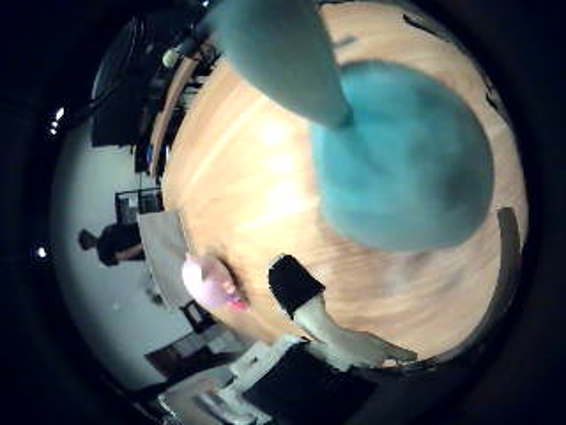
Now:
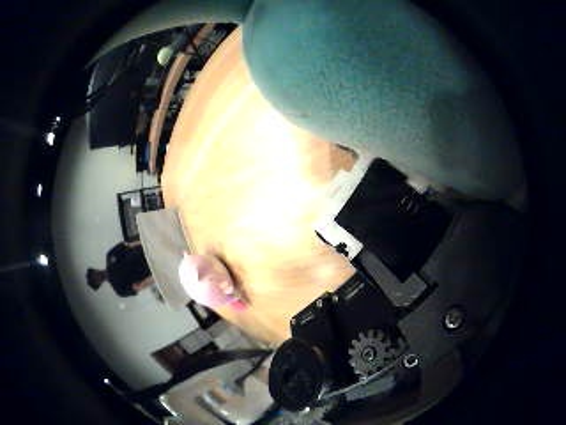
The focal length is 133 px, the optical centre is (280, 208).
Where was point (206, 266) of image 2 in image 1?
[208, 266]
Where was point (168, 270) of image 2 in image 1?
[168, 269]
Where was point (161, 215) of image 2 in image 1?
[163, 217]
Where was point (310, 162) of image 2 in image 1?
[310, 174]
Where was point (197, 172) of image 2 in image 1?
[202, 177]
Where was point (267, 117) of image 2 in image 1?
[273, 132]
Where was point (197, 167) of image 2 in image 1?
[202, 172]
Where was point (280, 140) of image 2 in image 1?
[284, 153]
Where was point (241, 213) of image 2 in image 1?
[245, 217]
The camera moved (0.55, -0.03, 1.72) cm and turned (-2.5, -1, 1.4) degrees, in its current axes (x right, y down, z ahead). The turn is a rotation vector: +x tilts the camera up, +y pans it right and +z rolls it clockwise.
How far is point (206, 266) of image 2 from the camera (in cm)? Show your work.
In image 1: (208, 266)
Lens distortion: too large to triangulate
Depth ≈ 20.8 cm
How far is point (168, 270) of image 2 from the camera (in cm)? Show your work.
In image 1: (168, 269)
Lens distortion: too large to triangulate
Depth ≈ 32.1 cm
